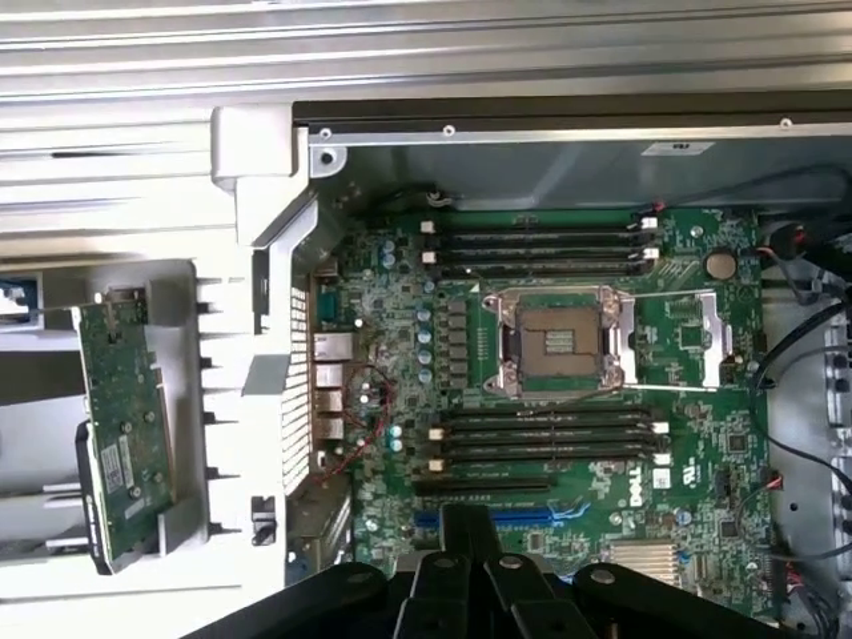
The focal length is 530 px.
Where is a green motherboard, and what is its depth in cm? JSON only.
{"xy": [566, 356], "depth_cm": 35.7}
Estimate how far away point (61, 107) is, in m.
0.387
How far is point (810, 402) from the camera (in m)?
0.368
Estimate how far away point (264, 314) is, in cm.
22.6
